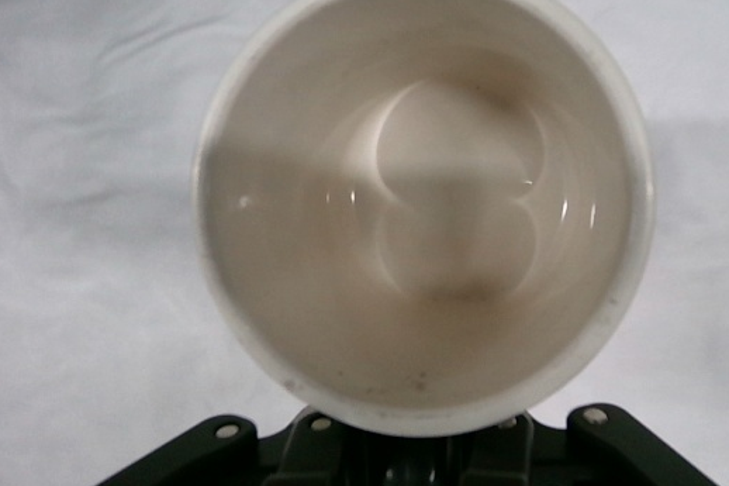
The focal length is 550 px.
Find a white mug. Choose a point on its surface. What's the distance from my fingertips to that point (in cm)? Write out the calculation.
Where the fingertips would meet: at (410, 378), depth ~ 16.4 cm
White mug: at (422, 176), depth ~ 18.6 cm
Forward = object depth - fingertip depth = 18.6 - 16.4 = 2.2 cm
Right of the fingertips ~ 0.3 cm
Down from the fingertips ~ -6.1 cm
Distance = sqrt(forward**2 + right**2 + down**2) = sqrt(2.2**2 + 0.3**2 + (-6.1)**2) = 6.5 cm
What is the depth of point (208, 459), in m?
0.10
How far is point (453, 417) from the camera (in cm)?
9.9
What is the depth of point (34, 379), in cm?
33.5
